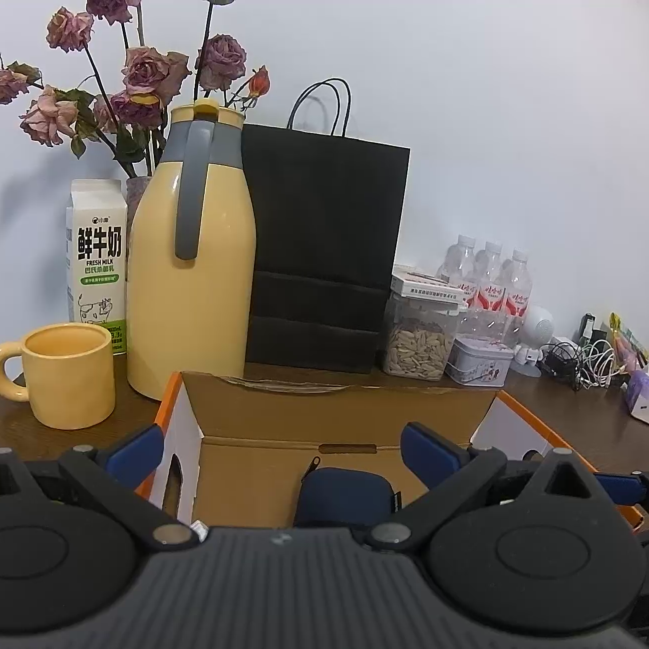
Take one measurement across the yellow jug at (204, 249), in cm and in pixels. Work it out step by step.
Physical size ≈ 13.4 cm
Edges: (127, 247), (255, 251)
Size in the image = sqrt((255 - 127)^2 + (251 - 247)^2) = 128 px
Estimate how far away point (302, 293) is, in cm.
50.5
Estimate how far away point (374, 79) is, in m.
0.507
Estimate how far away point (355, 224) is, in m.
0.477
